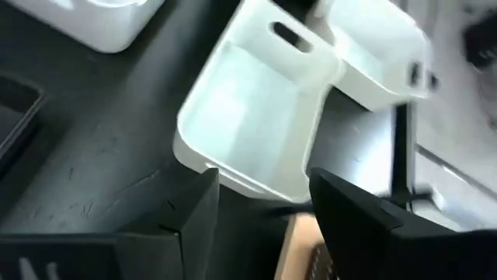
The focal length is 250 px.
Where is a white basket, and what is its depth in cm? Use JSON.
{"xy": [249, 116], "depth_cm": 32.7}
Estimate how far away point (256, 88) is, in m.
0.345
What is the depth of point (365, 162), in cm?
39.5
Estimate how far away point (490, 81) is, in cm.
272.7
